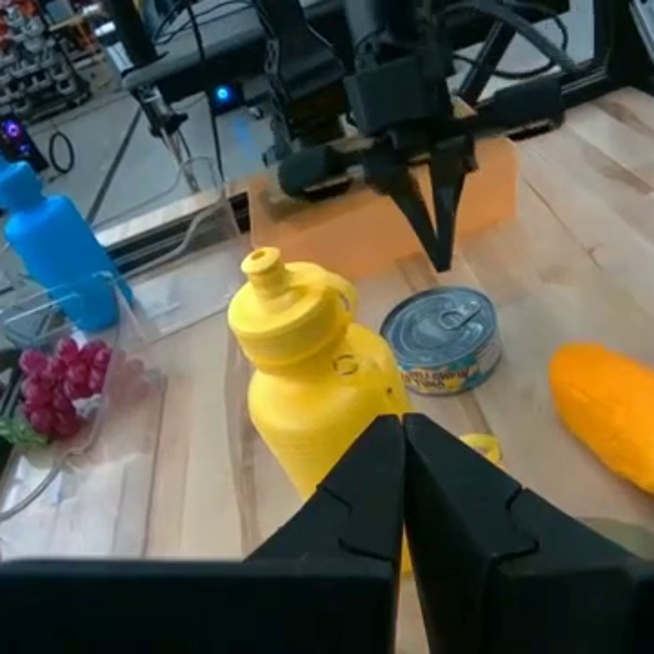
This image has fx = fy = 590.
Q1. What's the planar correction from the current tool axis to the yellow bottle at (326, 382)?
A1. 2.0 cm to the left, 4.9 cm down

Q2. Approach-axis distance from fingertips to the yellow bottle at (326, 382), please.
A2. about 13.1 cm

